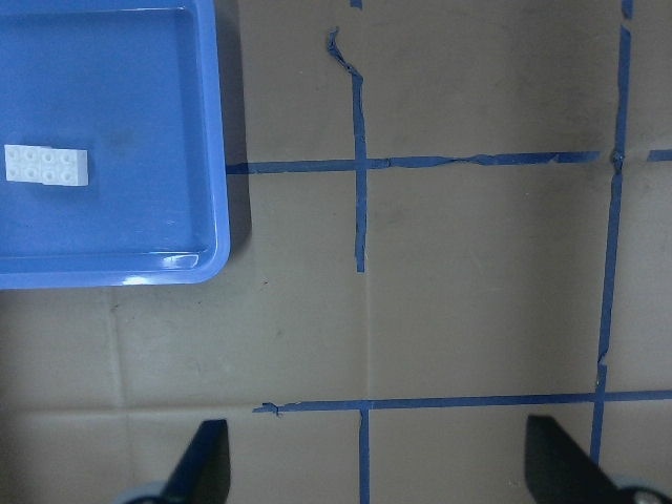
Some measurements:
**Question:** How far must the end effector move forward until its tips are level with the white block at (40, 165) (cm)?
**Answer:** The white block at (40, 165) lies ahead of the gripper tips, along the gripper axis, by 28.2 cm.

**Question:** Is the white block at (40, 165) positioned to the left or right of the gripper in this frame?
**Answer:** Relative to the end effector, the white block at (40, 165) falls on the left.

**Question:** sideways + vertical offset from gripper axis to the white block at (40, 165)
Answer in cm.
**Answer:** In the gripper's own frame, pointing the fingers straight at the white block at (40, 165) calls for a shift of 27.6 cm to the left and 10.4 cm up.

